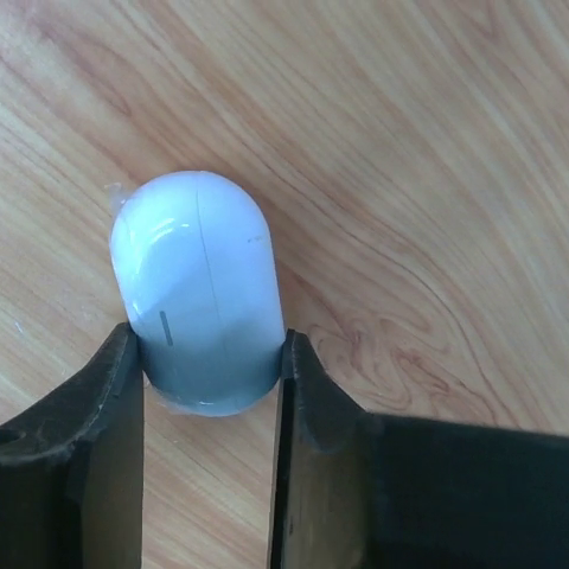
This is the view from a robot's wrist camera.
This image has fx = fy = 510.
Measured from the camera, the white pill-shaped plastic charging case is 5 inches away.
